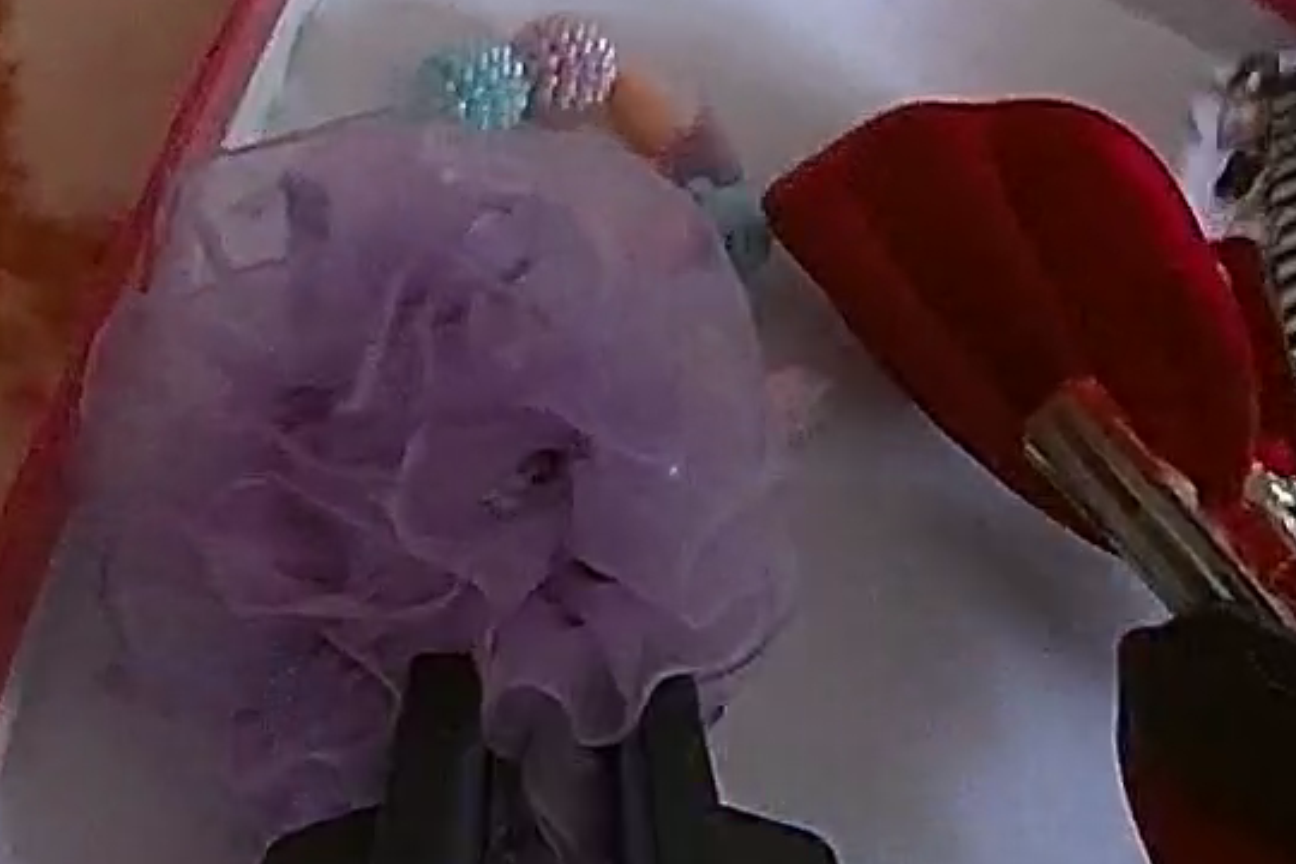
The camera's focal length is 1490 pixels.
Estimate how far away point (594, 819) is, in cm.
11.3
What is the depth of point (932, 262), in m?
0.167
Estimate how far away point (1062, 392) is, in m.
0.156
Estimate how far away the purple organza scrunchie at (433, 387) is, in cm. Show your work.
Physical size ≈ 5.6 cm
Edge pixels: (85, 480), (726, 681)
Size in pixels = √((726 - 85)² + (681 - 480)²) = 672 px
Distance from the camera = focal length × physical size / size in pixels = 1490 × 5.6 / 672 = 12.4 cm
